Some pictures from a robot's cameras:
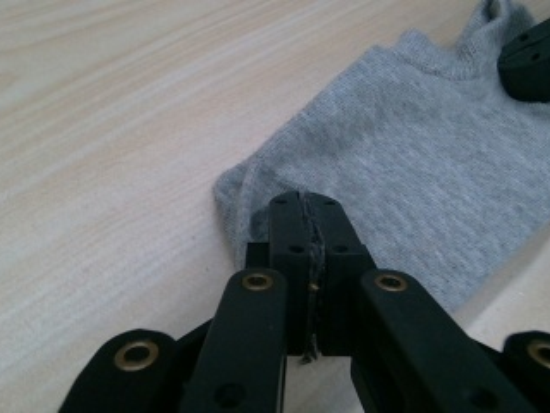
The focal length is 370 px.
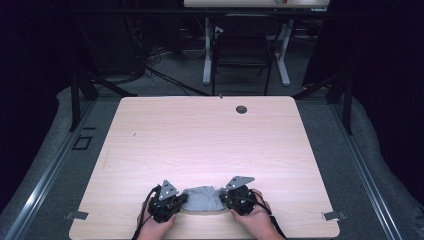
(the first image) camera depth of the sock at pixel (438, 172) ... 12.0 cm
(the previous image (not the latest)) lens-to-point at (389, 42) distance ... 17.2 cm
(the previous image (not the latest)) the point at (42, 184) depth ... 12.0 cm
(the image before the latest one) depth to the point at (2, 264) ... 10.7 cm
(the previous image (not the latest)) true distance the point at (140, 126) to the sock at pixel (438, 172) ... 10.5 cm
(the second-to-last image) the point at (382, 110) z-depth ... 14.0 cm
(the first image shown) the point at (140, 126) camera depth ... 13.6 cm
